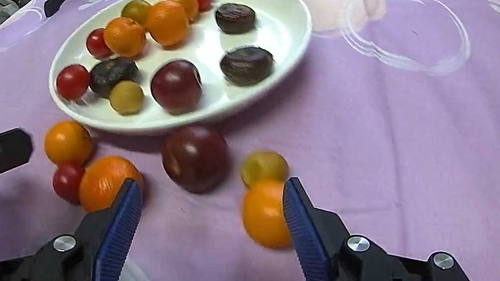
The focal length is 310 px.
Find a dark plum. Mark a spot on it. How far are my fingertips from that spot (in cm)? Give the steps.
Where the fingertips would meet: pixel (215, 191), depth: about 12.9 cm
Dark plum: pixel (195, 158), depth: about 17.6 cm
Ahead = object depth - fingertip depth = 17.6 - 12.9 = 4.7 cm
Right of the fingertips: about -1.1 cm
Down from the fingertips: about -0.6 cm
Straight-line distance = sqrt(ahead^2 + right^2 + down^2) = sqrt(4.7^2 + (-1.1)^2 + (-0.6)^2) = 4.9 cm
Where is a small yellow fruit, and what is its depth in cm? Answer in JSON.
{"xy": [126, 97], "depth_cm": 23.4}
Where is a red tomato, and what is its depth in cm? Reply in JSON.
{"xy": [72, 80], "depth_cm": 23.9}
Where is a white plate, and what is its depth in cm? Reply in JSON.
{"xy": [301, 27], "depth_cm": 25.9}
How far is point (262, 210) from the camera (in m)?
0.15
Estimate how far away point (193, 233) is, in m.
0.17
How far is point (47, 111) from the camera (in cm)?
28.4
